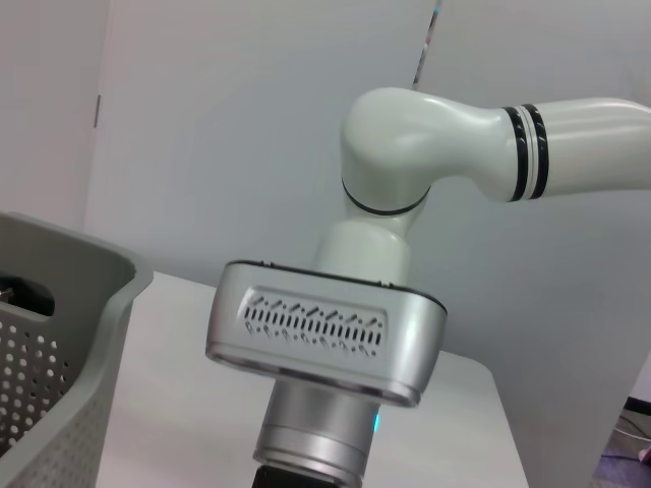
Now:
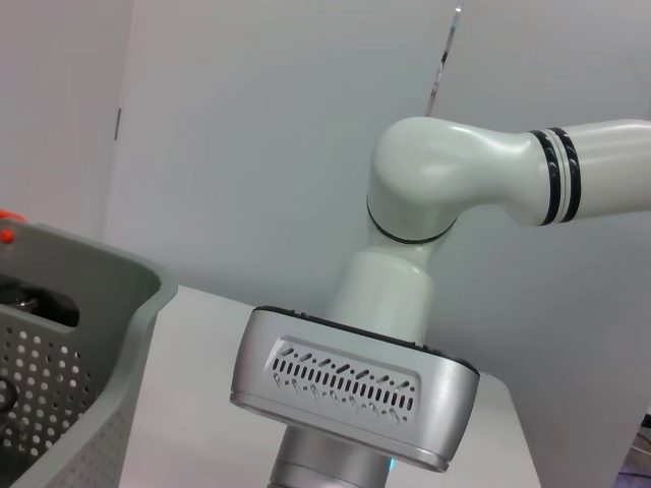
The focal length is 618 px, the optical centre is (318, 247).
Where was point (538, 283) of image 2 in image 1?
[521, 268]
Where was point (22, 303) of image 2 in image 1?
[1, 292]
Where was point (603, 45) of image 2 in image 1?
[584, 29]
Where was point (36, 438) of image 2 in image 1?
[14, 428]
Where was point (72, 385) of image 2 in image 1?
[49, 375]
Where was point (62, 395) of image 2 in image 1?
[39, 385]
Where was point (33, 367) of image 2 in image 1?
[9, 357]
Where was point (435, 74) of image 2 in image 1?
[417, 62]
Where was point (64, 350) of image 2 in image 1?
[40, 339]
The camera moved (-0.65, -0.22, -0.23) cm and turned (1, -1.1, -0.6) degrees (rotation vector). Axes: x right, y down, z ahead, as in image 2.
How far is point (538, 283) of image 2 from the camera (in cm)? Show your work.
Same point in image 1: (521, 268)
Lens distortion: small
With the camera's turn undone = (521, 268) rotated by (-1, 1.1, 0.6) degrees = (534, 281)
Disparity in x = 534 - 538 = -4 px, too small to triangulate
Depth by eye ≈ 81.6 cm
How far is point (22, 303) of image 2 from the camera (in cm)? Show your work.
Same point in image 1: (1, 292)
Lens distortion: small
With the camera's turn undone = (1, 292) rotated by (-1, 1.1, 0.6) degrees = (15, 299)
Disparity in x = 15 - 22 = -7 px, too small to triangulate
Depth by eye ≈ 45.1 cm
